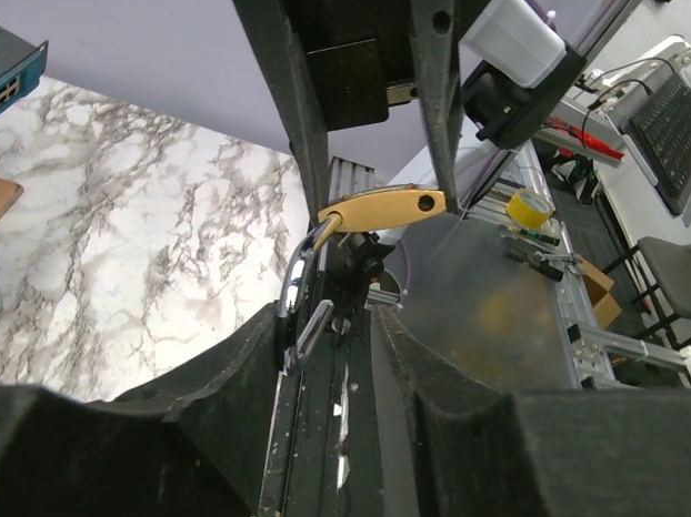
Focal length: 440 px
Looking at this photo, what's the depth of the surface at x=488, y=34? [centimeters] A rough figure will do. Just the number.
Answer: 37
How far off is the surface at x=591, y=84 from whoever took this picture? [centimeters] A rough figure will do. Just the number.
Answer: 122
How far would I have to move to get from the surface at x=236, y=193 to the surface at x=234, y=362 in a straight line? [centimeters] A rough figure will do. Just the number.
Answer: 71
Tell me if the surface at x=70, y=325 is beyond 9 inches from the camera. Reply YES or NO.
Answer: YES
